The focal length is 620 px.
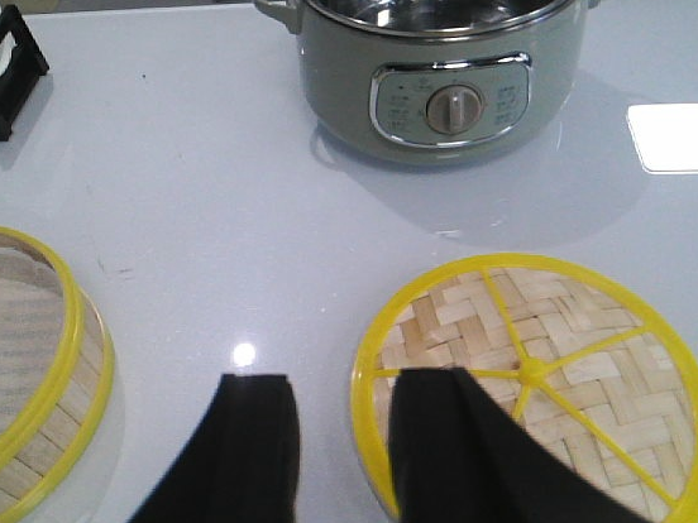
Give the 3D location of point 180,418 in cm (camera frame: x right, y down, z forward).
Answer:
(-11.4, 10.6, 42.1)

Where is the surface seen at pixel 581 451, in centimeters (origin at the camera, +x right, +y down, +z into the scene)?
(13.0, 10.7, 35.8)

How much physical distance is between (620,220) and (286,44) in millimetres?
391

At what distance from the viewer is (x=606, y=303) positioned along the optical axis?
1.400 feet

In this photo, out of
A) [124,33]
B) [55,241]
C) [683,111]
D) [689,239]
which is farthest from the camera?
[124,33]

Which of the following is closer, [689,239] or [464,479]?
[464,479]

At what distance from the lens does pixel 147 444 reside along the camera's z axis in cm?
41.1

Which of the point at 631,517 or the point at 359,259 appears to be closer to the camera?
the point at 631,517

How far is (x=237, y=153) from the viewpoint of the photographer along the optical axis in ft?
1.892

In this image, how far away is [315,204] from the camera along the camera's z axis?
532mm

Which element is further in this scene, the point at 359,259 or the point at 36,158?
the point at 36,158

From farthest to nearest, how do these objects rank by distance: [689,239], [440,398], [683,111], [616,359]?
[683,111], [689,239], [616,359], [440,398]

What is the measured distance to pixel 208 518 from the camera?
2.95 inches

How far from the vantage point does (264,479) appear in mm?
82

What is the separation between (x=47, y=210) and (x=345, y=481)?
0.357m

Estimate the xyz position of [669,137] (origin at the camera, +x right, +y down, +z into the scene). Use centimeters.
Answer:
(27.8, -10.8, 55.1)

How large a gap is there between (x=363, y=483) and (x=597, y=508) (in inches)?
13.15

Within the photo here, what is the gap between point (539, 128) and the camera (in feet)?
1.708

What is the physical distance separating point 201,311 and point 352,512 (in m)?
0.185

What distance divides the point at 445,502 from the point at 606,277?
39.9 cm

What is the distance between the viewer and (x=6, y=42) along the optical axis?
61.9cm

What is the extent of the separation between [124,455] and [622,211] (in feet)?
1.353

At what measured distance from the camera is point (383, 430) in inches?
15.25
